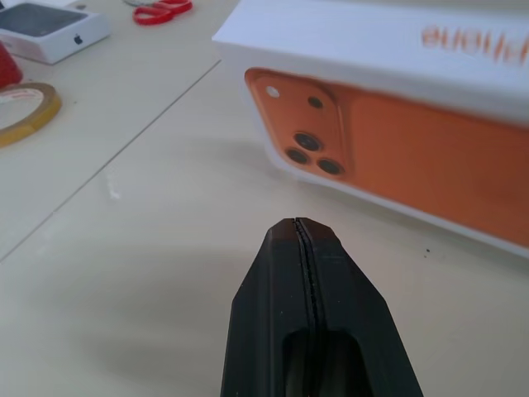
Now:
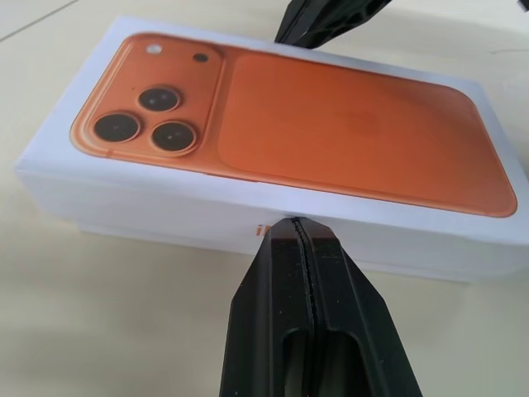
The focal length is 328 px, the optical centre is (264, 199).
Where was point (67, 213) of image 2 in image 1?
[280, 181]
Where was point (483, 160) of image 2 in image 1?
out of view
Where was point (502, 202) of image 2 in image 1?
out of view
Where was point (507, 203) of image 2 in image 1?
out of view
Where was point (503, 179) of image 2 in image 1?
out of view
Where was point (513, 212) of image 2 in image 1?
out of view
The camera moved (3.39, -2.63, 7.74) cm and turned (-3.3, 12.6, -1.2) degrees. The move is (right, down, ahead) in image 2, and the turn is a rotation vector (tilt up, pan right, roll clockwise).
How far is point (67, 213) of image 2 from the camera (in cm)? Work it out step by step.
Same point in image 1: (280, 181)
Lens distortion: small
With the camera's turn undone = (280, 181) rotated by (3.3, -12.6, 1.2) degrees = (208, 161)
Shift in x = 208 - 67 = 141 px
Pixels from centre = 208 - 264 = -56 px
Depth = (focal length * move right - pixels from centre * move ahead) / shift = (328 * 3.39 - (-56) * 7.74) / 141 = (1111.92 - (-433.44)) / 141 = 1545.36 / 141 = 11.0 cm
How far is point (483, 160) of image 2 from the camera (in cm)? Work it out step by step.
Same point in image 1: out of view, so can't triangulate
Depth ≈ 11.3 cm
